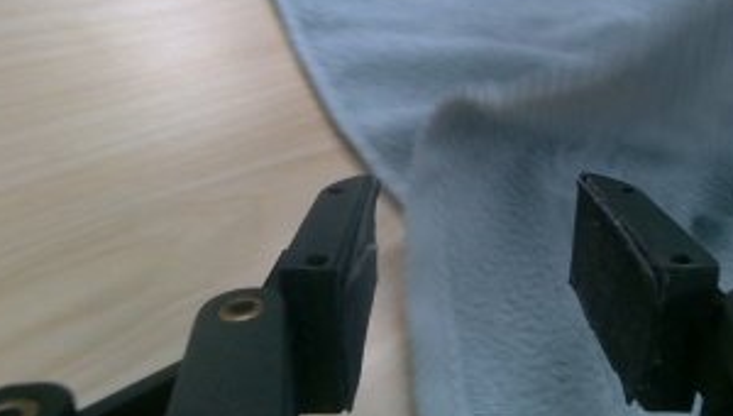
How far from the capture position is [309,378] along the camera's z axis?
79mm

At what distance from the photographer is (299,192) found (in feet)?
0.634

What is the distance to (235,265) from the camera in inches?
6.78

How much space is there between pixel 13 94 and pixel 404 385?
170 mm

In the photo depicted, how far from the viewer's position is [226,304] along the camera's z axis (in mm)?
74

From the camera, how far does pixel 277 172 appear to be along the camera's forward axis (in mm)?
197

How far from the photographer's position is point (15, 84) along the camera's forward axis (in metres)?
0.204

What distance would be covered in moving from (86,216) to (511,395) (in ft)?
0.462

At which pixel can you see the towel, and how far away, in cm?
(519, 15), 29.3 cm

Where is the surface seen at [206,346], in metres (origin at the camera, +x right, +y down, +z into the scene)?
(-0.019, 0.016, 0.066)

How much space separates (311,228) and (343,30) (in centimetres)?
19.2

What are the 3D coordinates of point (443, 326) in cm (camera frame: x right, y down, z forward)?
(2.4, 3.7, 16.6)

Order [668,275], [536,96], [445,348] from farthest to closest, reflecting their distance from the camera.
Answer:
[536,96], [445,348], [668,275]

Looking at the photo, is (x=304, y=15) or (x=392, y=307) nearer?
(x=392, y=307)

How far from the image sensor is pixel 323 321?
3.01 inches

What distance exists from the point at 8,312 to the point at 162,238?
0.138 ft

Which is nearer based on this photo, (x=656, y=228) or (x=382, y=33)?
(x=656, y=228)

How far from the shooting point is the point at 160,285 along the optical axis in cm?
16.5
